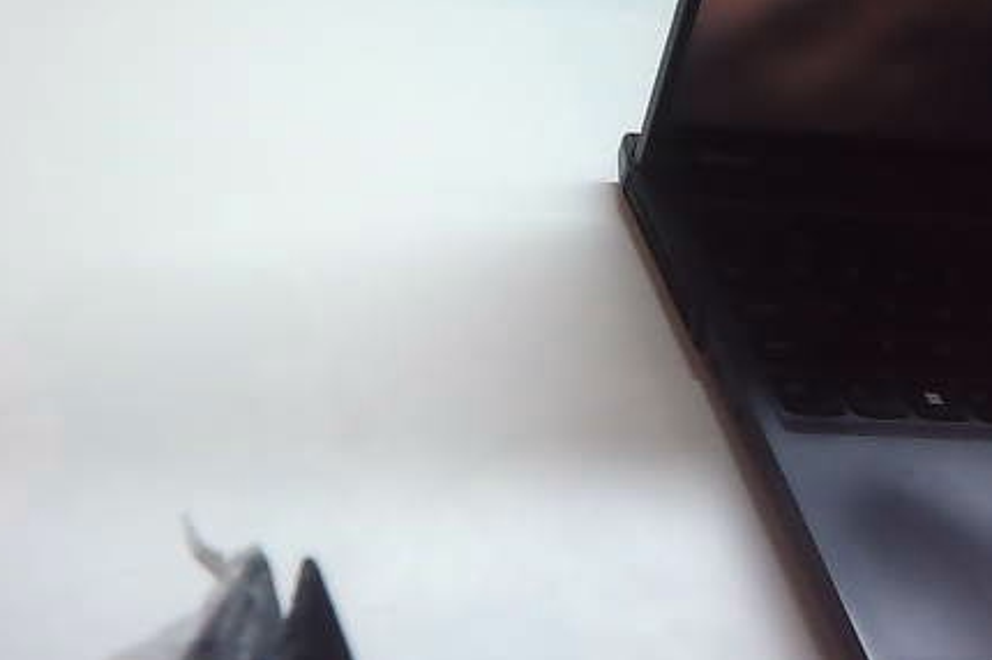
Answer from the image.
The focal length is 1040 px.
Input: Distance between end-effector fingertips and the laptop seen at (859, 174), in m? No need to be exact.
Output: 0.37 m
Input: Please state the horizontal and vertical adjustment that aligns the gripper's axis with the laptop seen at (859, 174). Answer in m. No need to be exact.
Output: 0.19 m to the right and 0.12 m down
